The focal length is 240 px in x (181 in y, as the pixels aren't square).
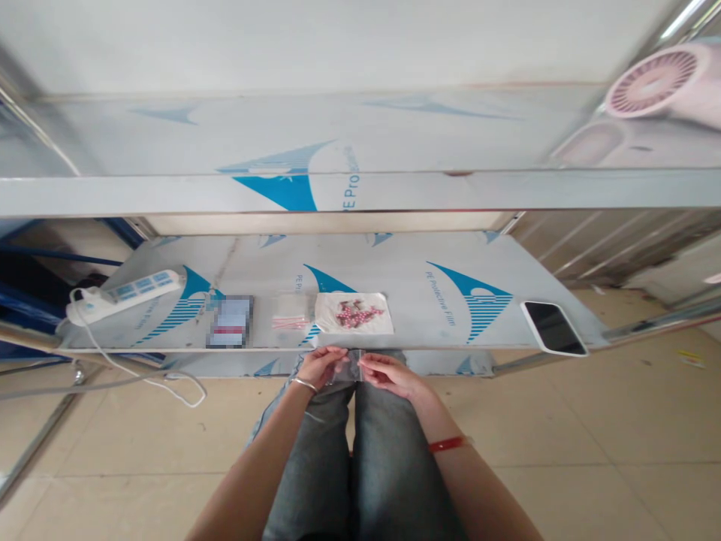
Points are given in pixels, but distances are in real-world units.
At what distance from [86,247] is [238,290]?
2.333 feet

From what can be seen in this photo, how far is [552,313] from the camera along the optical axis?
0.635 metres

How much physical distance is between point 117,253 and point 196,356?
581 mm

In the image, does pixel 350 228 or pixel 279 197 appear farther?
pixel 350 228

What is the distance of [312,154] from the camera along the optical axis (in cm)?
16.9

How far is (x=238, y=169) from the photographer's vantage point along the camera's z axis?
139mm

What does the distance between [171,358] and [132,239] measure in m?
0.581

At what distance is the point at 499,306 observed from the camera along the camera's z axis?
2.049 feet

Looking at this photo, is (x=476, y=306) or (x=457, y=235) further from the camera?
(x=457, y=235)

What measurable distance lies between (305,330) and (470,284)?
445mm

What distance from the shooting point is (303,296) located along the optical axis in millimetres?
583

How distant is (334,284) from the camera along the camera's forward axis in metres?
0.630

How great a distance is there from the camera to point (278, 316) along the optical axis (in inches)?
20.19

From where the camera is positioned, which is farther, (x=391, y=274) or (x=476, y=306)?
(x=391, y=274)

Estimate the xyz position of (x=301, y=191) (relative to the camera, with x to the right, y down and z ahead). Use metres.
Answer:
(-0.039, -0.068, 0.151)

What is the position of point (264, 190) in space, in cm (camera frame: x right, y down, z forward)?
(-6.2, -6.9, 14.6)

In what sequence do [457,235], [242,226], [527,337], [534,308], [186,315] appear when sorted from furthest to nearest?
[457,235], [242,226], [534,308], [527,337], [186,315]

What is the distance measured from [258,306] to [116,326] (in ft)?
1.068

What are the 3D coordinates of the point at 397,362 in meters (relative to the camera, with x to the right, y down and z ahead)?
(0.061, 0.222, 0.451)

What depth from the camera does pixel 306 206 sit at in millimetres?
162

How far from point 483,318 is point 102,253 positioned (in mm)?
1231

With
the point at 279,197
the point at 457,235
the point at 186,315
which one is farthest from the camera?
the point at 457,235

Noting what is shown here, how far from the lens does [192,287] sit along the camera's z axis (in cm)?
55.8
